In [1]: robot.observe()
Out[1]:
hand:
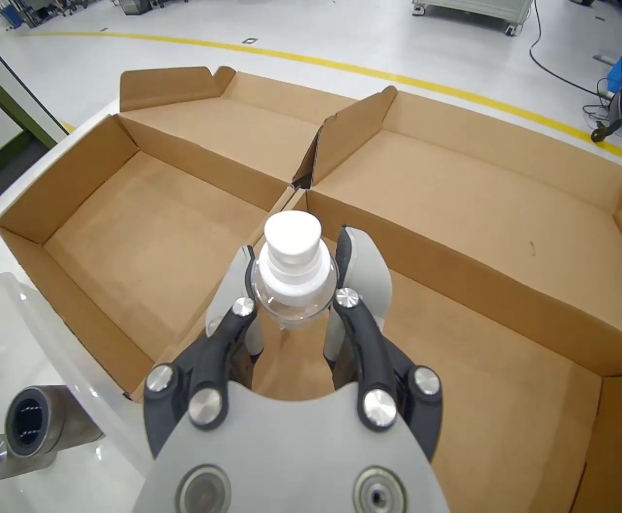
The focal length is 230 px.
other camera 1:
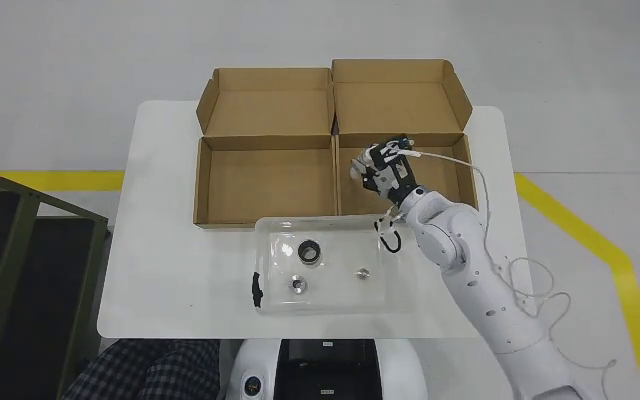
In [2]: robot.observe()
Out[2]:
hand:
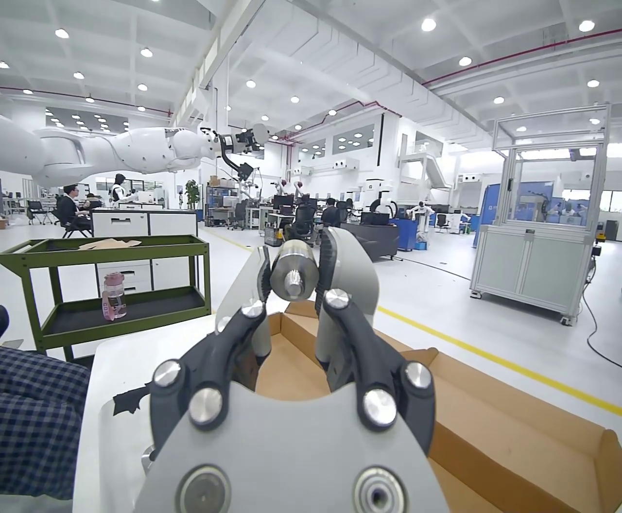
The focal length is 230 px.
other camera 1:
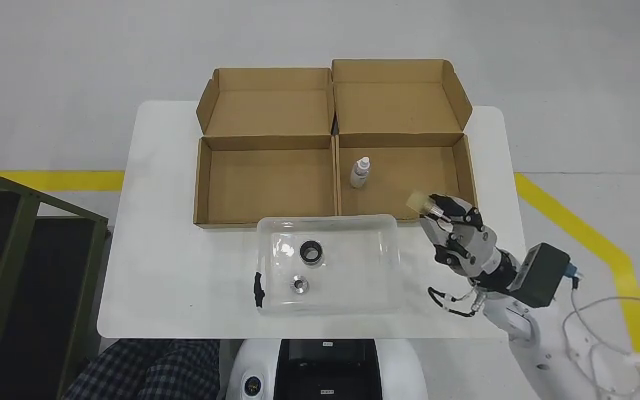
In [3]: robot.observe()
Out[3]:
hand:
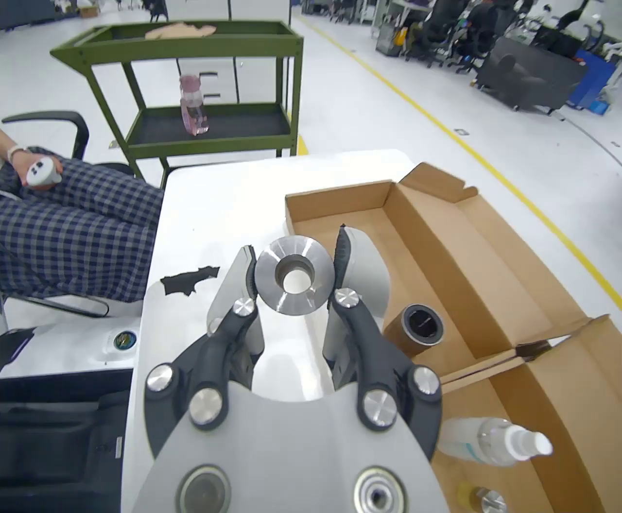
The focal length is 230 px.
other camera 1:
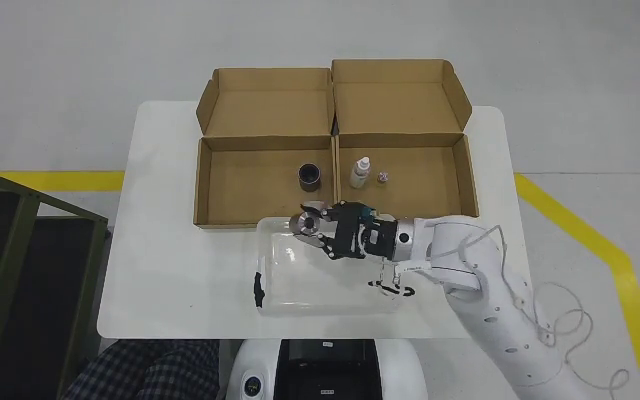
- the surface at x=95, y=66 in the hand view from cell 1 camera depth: 77.9 inches
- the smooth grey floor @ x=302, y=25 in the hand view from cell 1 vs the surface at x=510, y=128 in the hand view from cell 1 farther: the smooth grey floor @ x=302, y=25 in the hand view from cell 1
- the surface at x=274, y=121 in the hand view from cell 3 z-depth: 41.4 inches
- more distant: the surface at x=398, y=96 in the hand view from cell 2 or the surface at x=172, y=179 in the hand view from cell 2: the surface at x=172, y=179 in the hand view from cell 2
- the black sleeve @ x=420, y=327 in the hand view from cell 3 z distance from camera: 11.3 inches
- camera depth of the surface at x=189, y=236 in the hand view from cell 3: 16.7 inches
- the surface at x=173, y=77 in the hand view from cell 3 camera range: 87.7 inches
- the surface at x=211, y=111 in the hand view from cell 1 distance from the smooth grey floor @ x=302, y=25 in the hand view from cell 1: 87.2 inches
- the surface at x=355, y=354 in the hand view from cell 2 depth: 2.9 inches
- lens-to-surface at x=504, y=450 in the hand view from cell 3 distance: 6.5 inches
